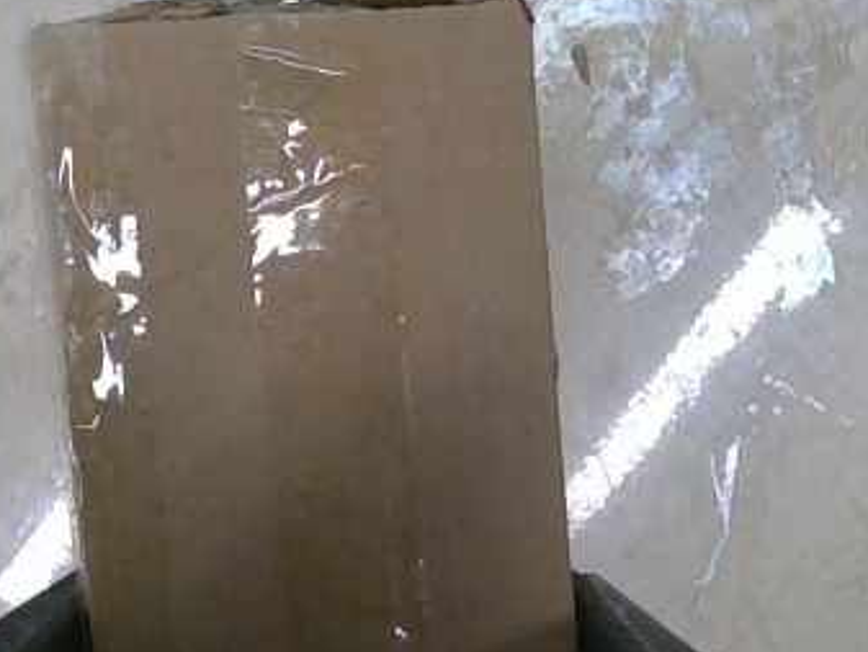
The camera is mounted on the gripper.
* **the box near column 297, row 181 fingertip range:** 2.4 in
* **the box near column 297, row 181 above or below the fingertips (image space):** above
